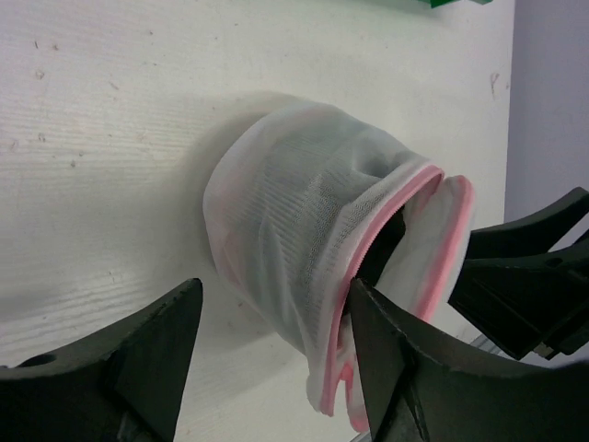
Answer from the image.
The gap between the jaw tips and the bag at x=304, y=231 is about 28mm.
